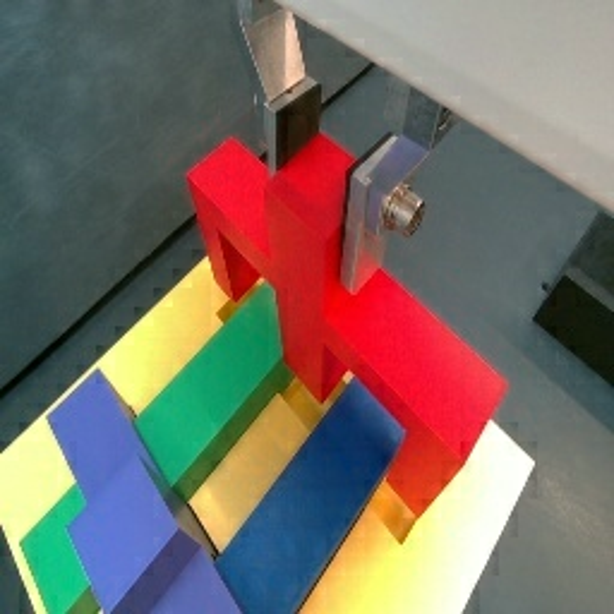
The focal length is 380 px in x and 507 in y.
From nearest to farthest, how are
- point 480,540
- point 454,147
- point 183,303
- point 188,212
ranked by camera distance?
point 480,540 → point 183,303 → point 188,212 → point 454,147

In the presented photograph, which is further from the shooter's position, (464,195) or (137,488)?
(464,195)

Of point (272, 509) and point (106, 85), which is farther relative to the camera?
point (106, 85)

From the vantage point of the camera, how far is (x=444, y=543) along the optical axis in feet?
0.647

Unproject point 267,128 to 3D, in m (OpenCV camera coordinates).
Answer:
(-0.012, -0.050, 0.138)

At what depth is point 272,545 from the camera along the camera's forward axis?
17.3 centimetres

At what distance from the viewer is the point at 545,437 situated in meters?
0.272

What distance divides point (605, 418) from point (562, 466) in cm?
4.9

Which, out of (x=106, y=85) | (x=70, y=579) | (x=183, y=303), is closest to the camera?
(x=70, y=579)

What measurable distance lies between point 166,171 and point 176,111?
0.042 meters

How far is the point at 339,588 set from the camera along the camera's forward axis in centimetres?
19.0

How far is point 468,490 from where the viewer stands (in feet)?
0.681

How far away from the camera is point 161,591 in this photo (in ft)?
0.499

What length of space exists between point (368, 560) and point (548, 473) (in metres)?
0.154

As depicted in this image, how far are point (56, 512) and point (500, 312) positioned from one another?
0.326 metres

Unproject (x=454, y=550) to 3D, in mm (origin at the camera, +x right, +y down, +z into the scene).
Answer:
(81, 95, 195)

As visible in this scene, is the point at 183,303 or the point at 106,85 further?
the point at 106,85

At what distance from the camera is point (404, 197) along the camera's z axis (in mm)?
114

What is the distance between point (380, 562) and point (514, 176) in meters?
0.329

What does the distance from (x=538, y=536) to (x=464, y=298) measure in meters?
0.144

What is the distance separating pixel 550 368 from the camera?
11.58 inches

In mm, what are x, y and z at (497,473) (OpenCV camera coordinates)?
(112, 70, 210)

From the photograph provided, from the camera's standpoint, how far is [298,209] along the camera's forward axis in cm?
13.5
